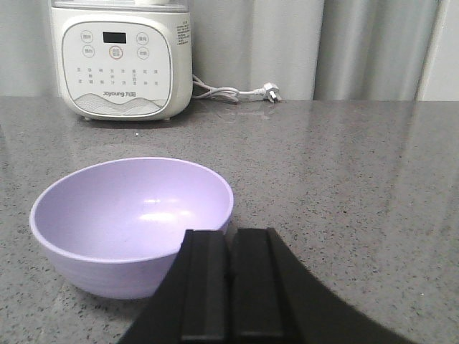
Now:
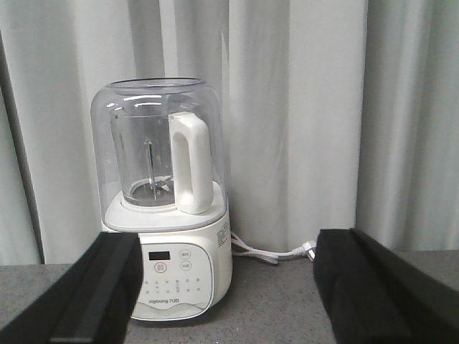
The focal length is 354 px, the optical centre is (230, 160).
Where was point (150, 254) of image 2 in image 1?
[104, 34]
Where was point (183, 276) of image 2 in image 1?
[141, 66]
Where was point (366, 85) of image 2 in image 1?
out of view
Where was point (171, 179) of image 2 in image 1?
out of view
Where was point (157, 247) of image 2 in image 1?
[112, 27]
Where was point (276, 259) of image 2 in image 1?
[236, 96]
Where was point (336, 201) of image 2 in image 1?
[299, 41]
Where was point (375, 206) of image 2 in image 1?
[337, 53]
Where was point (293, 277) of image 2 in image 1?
[253, 109]
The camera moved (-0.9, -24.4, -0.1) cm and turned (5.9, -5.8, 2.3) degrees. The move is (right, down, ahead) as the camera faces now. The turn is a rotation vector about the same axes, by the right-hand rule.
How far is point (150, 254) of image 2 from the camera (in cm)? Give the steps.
Match in image 1: (104, 34)
Lens distortion: small
Without the rotation = (104, 34) rotated by (-5.9, 5.8, -2.3) degrees = (142, 81)
Disparity in y = 81 - 254 = -173 px
Pixels from centre = 81 - 160 = -79 px
Depth = (focal length · move down - pixels from centre · move ahead) / disparity = (354 · (-24.4) - (-79) · (-0.1)) / (-173) = (-8637.6 - 7.9) / (-173) = -8645.5 / (-173) = 50.0 cm
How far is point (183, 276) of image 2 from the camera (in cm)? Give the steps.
Match in image 1: (141, 66)
Lens distortion: small
Without the rotation = (141, 66) rotated by (-5.9, 5.8, -2.3) degrees = (177, 108)
Disparity in y = 108 - 276 = -168 px
Pixels from centre = 108 - 160 = -52 px
Depth = (focal length · move down - pixels from centre · move ahead) / disparity = (354 · (-24.4) - (-52) · (-0.1)) / (-168) = (-8637.6 - 5.2) / (-168) = -8642.8 / (-168) = 51.4 cm
